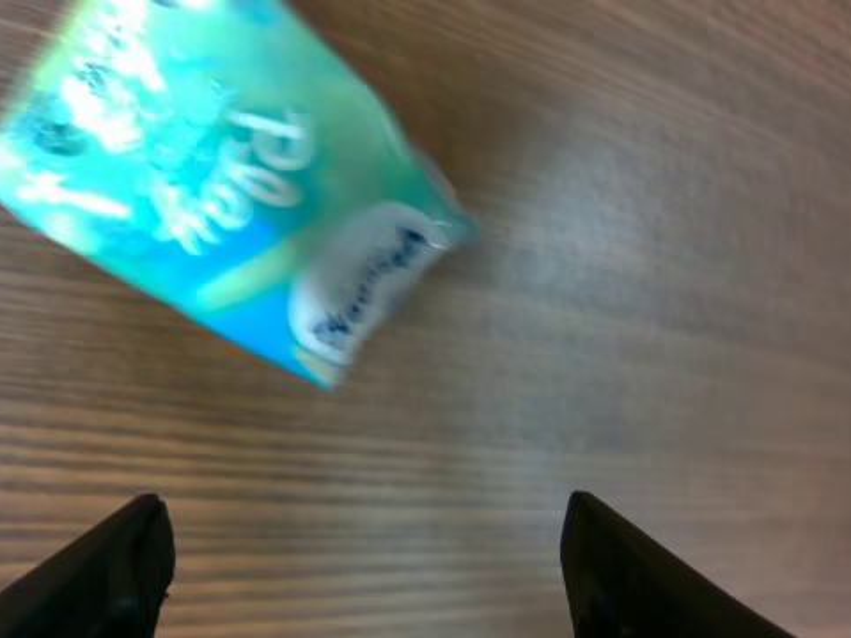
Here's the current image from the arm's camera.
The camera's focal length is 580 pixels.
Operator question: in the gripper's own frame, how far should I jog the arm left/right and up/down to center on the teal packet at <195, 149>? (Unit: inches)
left: 1.0 in; up: 2.3 in

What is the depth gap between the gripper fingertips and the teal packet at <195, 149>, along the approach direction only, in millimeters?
16 mm

